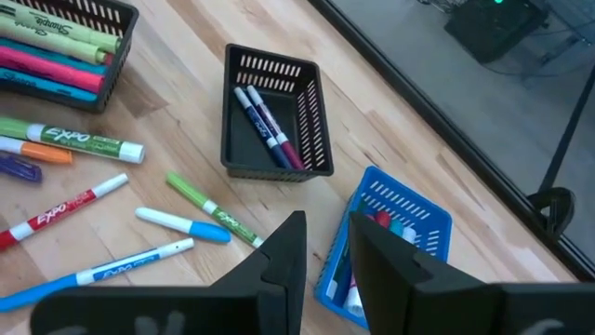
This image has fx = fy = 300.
Gust hitting the green marker near <177, 180> on its outward-facing side: would it move left or right in the photo?
right
If the orange marker near <48, 154> were pulled directly toward the green marker near <177, 180>, would it move to the right or left in the image?
right
Which side of centre would the blue-capped white marker near <199, 229> appear on in a copy of this photo wrongly mirrored left-to-right once, right or left?
right
If this picture were projected onto a translucent screen, which side would the blue-capped white marker near <199, 229> be on for someone watching from behind it: right or left?
right
Gust hitting the orange marker near <48, 154> on its outward-facing side: would it move left or right in the photo?
right
